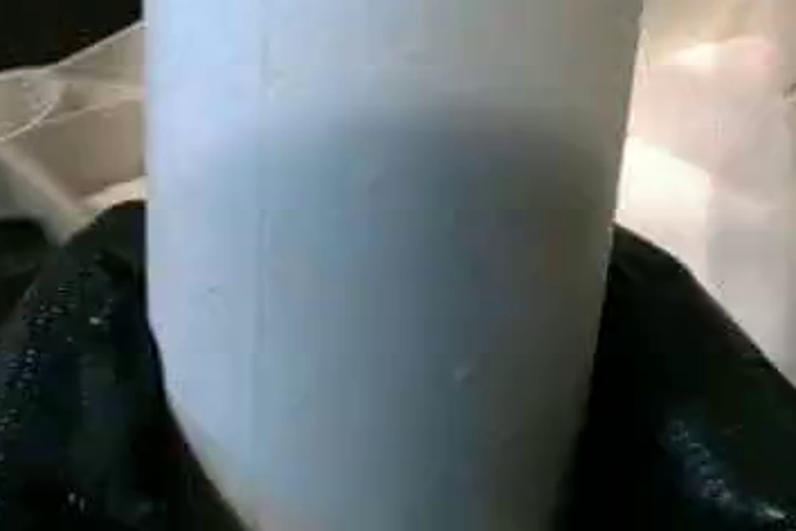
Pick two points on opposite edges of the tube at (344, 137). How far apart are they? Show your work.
Physical size ~ 3.9 cm
Edge pixels: (149, 137), (621, 137)
Apparent size = 621 - 149 = 472 px
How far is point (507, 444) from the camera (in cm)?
7.3
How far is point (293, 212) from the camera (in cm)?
6.7
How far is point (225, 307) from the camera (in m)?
0.07
